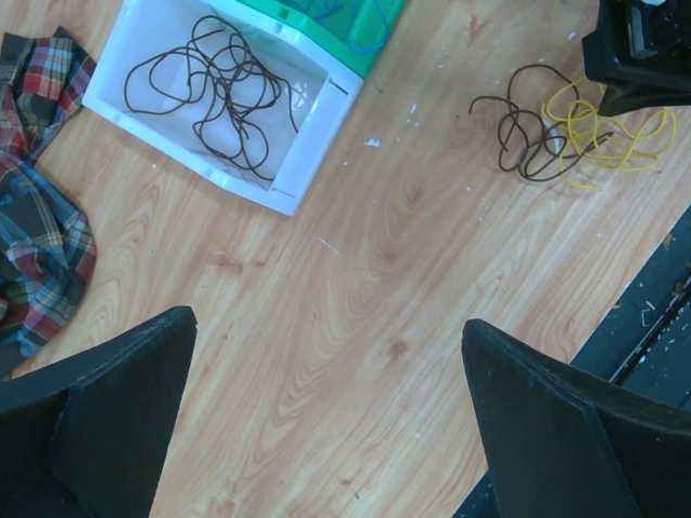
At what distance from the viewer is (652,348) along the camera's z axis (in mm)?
354

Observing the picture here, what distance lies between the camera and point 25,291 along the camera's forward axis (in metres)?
0.450

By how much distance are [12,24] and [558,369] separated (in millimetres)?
585

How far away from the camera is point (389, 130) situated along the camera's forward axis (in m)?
0.385

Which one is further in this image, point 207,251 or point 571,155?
point 207,251

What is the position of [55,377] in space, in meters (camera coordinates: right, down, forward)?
(-0.055, 0.022, 0.086)

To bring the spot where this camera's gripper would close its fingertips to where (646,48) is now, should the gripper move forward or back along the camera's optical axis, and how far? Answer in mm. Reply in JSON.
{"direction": "forward", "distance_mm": 54}

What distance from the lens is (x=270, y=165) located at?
0.402 meters

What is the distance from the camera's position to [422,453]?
39.5 cm

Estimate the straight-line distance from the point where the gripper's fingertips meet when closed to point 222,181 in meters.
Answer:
0.217

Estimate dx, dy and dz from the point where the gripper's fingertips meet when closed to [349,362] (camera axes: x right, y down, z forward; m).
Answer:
(0.009, 0.069, 0.254)

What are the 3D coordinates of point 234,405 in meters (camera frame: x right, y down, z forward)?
(-0.103, 0.136, 0.428)

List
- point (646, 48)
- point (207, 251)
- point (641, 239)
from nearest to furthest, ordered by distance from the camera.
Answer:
point (646, 48) → point (641, 239) → point (207, 251)

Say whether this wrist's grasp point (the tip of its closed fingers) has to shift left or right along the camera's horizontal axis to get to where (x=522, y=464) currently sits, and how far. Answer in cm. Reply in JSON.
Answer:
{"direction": "right", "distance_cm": 4.4}

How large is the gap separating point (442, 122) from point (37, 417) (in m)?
0.358

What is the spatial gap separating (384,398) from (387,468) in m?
0.062

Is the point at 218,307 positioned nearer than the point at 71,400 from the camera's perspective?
No

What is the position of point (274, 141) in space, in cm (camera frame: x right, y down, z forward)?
(-6.1, -10.1, 40.0)

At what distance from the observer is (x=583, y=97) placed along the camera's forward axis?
0.353 metres

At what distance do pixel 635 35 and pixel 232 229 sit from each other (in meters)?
0.320

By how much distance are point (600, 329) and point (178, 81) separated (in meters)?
0.411

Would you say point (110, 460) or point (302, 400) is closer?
point (110, 460)

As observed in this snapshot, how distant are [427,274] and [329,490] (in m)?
0.213

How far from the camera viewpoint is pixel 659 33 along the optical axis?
20.3 cm

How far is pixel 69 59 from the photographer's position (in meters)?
0.431

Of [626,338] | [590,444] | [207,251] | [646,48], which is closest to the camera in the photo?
[590,444]

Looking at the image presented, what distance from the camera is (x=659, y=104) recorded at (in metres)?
0.281
